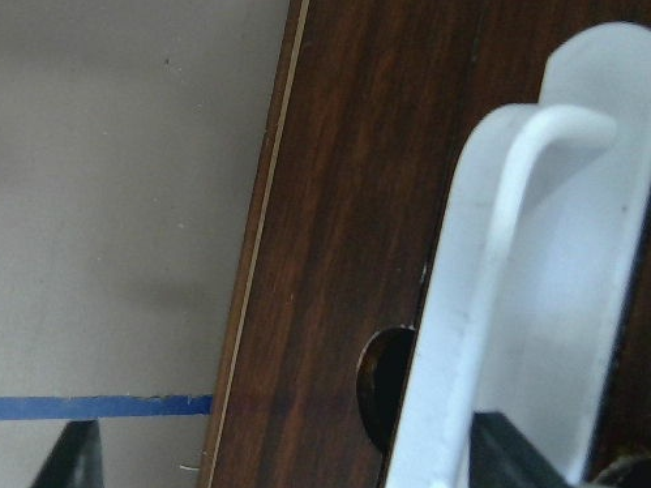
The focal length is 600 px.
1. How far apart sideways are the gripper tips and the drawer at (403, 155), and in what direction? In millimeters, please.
Right 43 millimetres
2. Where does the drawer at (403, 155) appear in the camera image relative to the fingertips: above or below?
Above
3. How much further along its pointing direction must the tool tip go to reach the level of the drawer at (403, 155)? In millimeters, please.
44 millimetres
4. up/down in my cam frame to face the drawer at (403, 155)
Up
